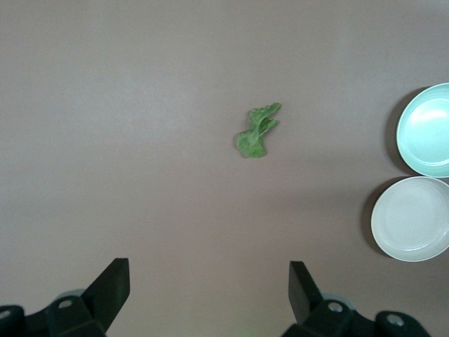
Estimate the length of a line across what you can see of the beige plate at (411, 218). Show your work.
True size ≈ 19.5 cm
Edges: (409, 177), (409, 261)
Apparent size = 261 − 177 = 84 px
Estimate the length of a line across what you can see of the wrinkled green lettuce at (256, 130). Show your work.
True size ≈ 11.7 cm
Edges: (246, 157), (266, 106)
Apparent size = √((266 − 246)² + (157 − 106)²) = 55 px
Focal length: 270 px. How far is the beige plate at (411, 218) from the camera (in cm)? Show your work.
Depth = focal length × true size / apparent size = 270 × 19.5 / 84 = 62.7 cm
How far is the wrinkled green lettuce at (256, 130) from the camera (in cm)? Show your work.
Depth = focal length × true size / apparent size = 270 × 11.7 / 55 = 57.4 cm
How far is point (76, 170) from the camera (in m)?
0.631
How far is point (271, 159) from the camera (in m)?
0.614
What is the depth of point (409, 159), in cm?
58.5
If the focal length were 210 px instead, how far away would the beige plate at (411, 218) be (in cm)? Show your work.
Depth = focal length × true size / apparent size = 210 × 19.5 / 84 = 48.8 cm
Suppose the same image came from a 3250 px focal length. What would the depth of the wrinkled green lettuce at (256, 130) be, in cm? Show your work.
Depth = focal length × true size / apparent size = 3250 × 11.7 / 55 = 691.4 cm
